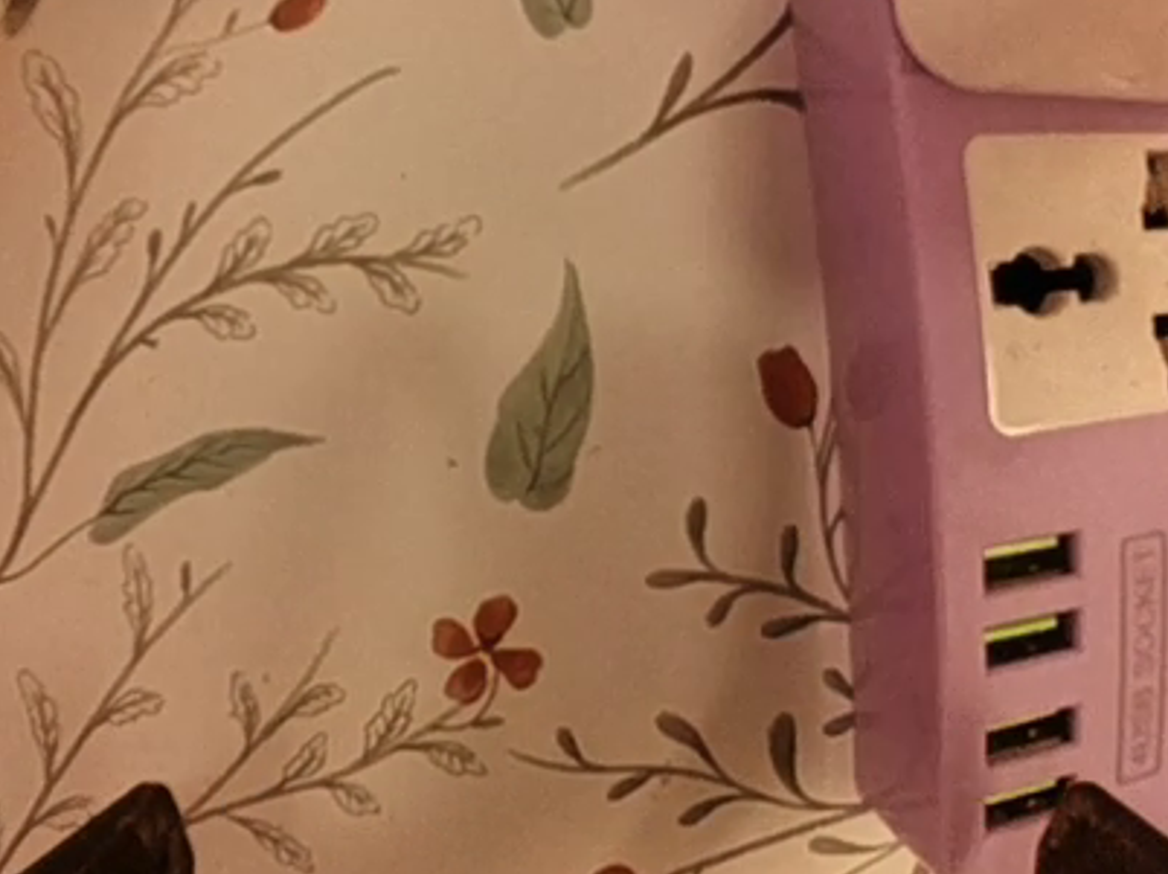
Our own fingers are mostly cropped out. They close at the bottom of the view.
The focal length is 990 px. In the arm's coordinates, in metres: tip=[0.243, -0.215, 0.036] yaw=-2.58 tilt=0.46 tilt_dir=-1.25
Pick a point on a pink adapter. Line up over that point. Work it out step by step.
Pink adapter: at (1032, 254)
Where the gripper would land: (584, 732)
Offset right in the picture ≈ 0.049 m
Offset up in the picture ≈ 0.064 m
Picture right, in the arm's axes = (cos(yaw), sin(yaw)) = (cos(-2.58), sin(-2.58)) = (-0.846, -0.533)
Picture up, in the arm's axes = (-sin(yaw), cos(yaw)) = (0.533, -0.846)
Move = offset right × picture right + offset up × picture up = 0.049 × (-0.846, -0.533) + 0.064 × (0.533, -0.846) = (-0.007, -0.080) m
New position = tip + move = (0.243, -0.215) + (-0.007, -0.080) = (0.236, -0.295) m
Length of the move = √((-0.007)² + (-0.080)²) = 0.080 m
Lined up before moving (within 0.02 m)? 0.080 ≥ 0.02, so no
